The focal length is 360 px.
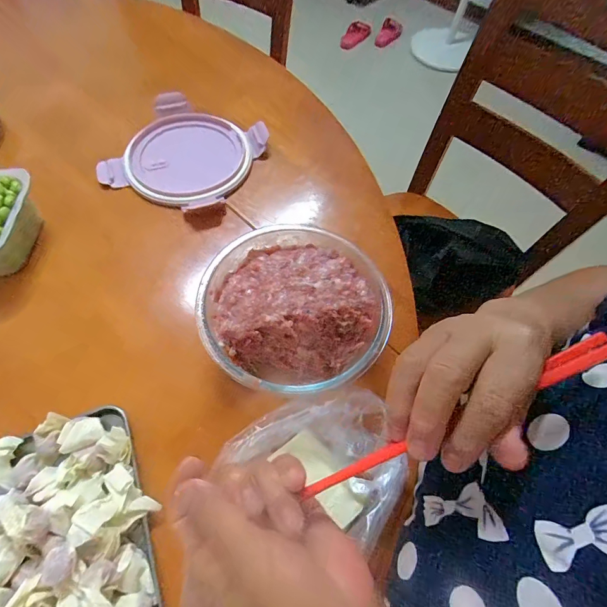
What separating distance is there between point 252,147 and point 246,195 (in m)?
0.075

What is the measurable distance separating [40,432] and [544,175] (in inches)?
34.99

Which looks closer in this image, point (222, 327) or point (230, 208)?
point (222, 327)

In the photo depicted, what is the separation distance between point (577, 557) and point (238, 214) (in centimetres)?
41.7

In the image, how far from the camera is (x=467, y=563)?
0.681 feet

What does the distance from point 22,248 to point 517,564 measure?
20.07 inches

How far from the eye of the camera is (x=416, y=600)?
212 millimetres

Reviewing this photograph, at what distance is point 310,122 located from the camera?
1.676 ft

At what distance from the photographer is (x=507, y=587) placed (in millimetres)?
190

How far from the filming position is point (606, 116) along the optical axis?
0.584m

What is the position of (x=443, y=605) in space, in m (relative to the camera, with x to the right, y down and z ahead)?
(0.078, 0.170, 0.201)

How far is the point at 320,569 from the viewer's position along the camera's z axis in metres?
0.190

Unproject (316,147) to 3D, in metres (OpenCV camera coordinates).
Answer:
(0.017, -0.212, 0.489)

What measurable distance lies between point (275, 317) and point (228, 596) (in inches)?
7.58

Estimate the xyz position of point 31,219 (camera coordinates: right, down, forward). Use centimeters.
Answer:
(-31.4, -9.7, 40.5)

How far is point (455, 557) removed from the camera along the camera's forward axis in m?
0.214

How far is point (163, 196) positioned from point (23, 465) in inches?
12.27

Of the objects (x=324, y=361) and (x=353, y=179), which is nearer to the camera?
(x=324, y=361)

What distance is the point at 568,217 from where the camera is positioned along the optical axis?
70.2 centimetres

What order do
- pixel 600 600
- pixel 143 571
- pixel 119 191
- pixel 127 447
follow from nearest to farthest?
1. pixel 600 600
2. pixel 143 571
3. pixel 127 447
4. pixel 119 191

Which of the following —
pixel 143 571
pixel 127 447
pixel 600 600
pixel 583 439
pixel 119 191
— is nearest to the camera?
pixel 600 600

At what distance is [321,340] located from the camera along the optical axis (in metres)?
0.329

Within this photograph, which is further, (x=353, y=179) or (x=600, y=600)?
(x=353, y=179)
